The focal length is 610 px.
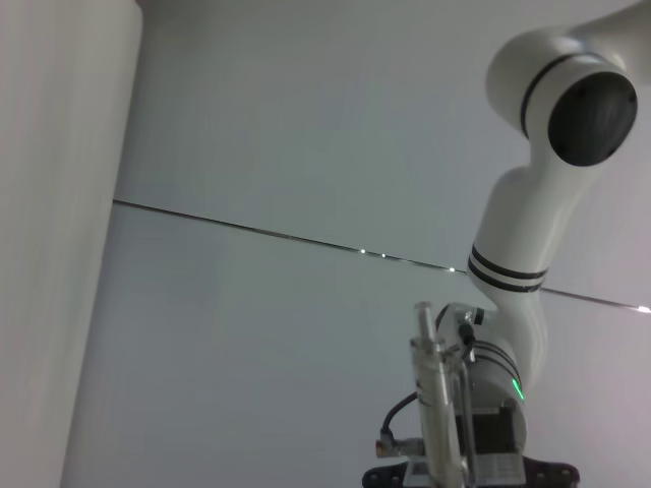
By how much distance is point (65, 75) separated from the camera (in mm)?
462

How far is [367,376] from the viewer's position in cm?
78.7

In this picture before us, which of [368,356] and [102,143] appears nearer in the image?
[102,143]

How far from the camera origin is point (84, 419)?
30.28 inches

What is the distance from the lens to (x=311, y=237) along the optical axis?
29.78 inches

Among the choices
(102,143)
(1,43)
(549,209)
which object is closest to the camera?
(1,43)

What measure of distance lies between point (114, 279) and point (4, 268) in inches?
12.98

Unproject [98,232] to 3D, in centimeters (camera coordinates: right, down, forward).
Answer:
(-25.3, -1.4, 67.1)

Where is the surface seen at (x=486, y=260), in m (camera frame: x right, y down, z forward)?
(0.120, 0.012, 0.479)

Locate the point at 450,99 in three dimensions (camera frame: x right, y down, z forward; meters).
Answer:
(0.143, -0.178, 0.750)

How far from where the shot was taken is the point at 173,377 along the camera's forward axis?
2.523 ft

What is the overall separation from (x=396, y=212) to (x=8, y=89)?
48.2cm

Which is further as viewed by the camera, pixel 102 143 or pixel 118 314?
pixel 118 314

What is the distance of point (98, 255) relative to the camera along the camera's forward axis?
2.278 feet

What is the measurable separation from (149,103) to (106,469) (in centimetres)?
45.5

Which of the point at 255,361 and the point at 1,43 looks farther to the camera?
the point at 255,361

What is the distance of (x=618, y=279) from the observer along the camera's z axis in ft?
2.620

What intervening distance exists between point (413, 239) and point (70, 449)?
0.499 m

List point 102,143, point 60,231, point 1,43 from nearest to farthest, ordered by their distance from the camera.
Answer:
1. point 1,43
2. point 60,231
3. point 102,143

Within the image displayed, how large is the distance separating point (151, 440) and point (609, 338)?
601 mm

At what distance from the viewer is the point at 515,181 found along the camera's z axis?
43.5 cm

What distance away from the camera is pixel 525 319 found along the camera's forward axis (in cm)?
49.6

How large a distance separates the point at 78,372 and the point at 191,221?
22.0 cm
